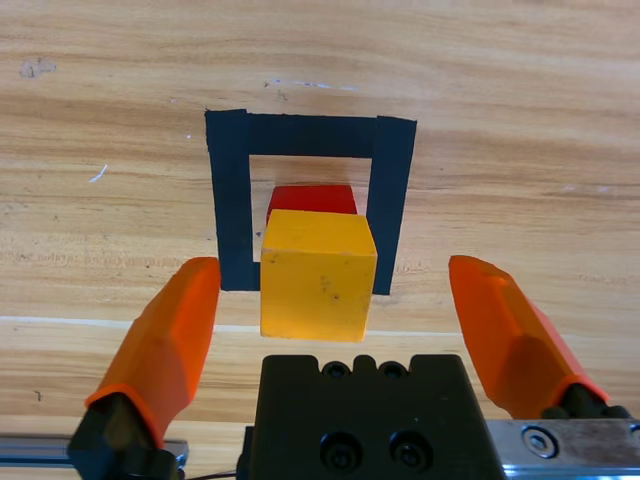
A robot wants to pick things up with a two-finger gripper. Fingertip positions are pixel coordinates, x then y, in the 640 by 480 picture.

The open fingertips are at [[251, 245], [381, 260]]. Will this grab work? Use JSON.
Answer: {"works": true}

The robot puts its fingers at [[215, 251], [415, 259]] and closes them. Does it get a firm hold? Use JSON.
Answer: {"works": true}

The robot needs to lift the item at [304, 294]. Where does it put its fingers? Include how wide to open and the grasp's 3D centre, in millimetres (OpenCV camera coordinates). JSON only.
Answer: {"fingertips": [[241, 253], [390, 259]], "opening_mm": 64, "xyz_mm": [-2, 4, 168]}

